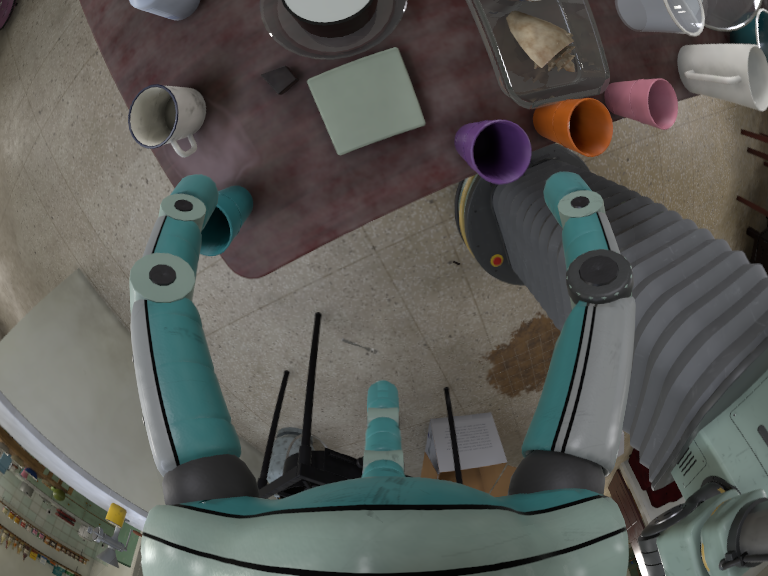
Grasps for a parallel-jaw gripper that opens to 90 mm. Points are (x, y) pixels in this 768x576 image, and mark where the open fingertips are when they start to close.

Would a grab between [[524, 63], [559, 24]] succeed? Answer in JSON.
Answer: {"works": true}

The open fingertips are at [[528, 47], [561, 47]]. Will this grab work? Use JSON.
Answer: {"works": false, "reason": "too_narrow"}

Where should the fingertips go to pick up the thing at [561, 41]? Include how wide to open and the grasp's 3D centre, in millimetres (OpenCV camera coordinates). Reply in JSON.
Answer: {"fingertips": [[521, 60], [561, 25]], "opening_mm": 90, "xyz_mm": [206, -320, 297]}

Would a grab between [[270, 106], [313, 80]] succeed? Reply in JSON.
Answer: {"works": false, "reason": "slips"}

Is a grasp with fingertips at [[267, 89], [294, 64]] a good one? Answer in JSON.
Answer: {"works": true}

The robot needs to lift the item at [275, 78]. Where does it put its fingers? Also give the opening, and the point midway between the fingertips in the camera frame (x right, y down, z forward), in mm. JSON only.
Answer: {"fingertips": [[262, 66], [300, 91]], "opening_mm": 69, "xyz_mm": [-138, -281, 353]}

